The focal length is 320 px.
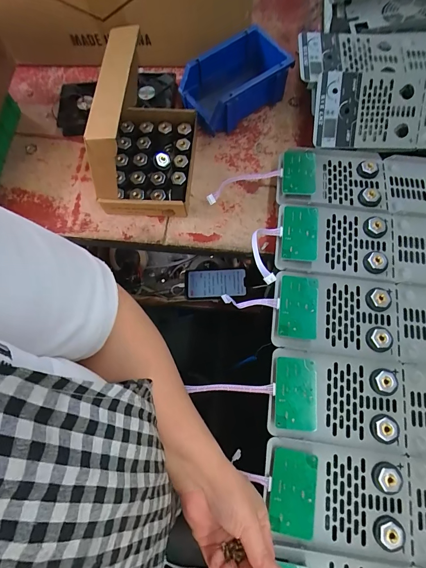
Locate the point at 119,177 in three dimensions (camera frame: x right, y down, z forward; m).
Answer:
(-0.146, -0.167, 0.503)

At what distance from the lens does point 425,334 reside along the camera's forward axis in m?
0.398

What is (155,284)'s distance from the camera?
0.931 meters

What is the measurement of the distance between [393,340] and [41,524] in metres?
0.388

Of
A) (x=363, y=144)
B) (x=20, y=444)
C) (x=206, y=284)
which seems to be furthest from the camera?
(x=206, y=284)

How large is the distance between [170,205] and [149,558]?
39.6 centimetres

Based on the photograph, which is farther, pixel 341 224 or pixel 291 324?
pixel 341 224

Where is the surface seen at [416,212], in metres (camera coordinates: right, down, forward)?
(0.281, -0.098, 0.444)

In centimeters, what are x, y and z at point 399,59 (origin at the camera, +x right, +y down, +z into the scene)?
(27.7, -33.2, 47.5)

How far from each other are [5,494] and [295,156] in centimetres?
48.8

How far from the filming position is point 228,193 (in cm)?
51.1

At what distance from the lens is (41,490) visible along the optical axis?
0.484 ft

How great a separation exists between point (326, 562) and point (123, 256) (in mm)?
794

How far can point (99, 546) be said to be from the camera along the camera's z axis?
172mm

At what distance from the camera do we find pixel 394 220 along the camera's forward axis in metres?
0.439

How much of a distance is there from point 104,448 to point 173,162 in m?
0.437

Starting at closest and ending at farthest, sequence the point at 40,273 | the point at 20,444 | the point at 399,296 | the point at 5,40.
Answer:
the point at 20,444
the point at 40,273
the point at 399,296
the point at 5,40

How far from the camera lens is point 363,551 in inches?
13.04

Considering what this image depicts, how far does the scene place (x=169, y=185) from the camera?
50.8 cm

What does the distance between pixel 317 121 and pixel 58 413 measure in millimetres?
485

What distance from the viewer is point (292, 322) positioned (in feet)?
1.287

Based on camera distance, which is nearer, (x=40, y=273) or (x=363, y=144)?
(x=40, y=273)

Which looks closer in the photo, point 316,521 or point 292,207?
point 316,521
